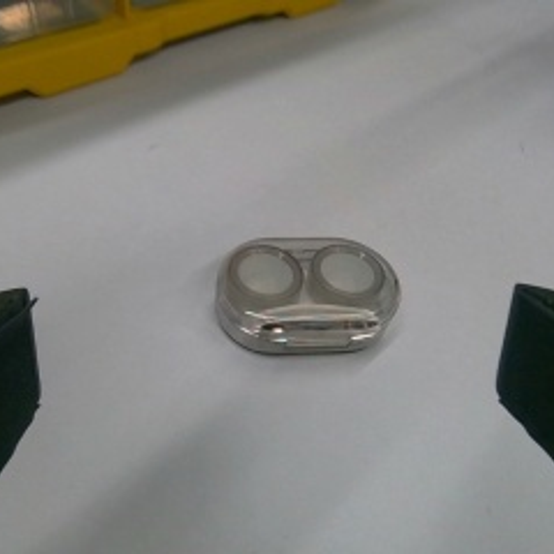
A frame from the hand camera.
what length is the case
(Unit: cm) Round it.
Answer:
6 cm
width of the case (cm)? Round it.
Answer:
4 cm
